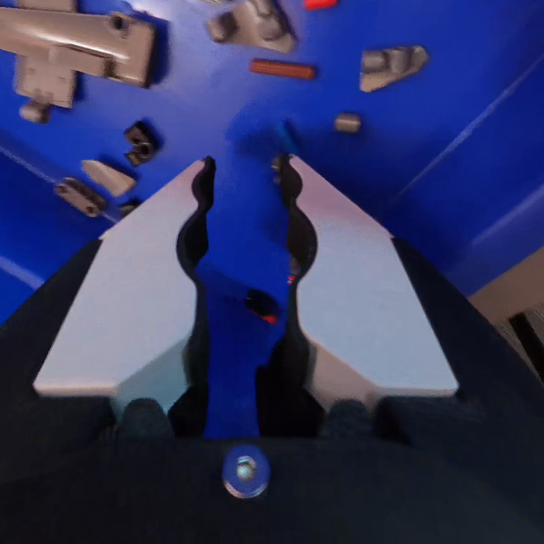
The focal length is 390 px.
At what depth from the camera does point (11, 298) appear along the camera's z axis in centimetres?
14.6

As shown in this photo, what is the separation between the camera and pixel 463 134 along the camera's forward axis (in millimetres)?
143

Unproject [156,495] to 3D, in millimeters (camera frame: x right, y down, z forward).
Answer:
(-14, 26, 52)

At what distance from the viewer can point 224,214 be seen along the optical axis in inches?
7.12

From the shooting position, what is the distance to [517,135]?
0.400 feet

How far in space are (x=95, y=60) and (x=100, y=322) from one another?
11.1 centimetres

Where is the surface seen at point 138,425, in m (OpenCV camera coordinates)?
(-0.020, 0.021, 0.061)

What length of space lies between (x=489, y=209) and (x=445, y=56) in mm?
56

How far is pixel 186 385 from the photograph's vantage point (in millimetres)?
80

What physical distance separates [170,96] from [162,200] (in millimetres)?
69

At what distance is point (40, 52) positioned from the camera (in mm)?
131

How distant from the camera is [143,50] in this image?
125 millimetres

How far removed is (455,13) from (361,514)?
14.1 centimetres

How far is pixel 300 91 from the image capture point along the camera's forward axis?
0.140m

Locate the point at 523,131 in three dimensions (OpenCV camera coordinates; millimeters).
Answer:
(78, -45, 120)

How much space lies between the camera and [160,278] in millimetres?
83
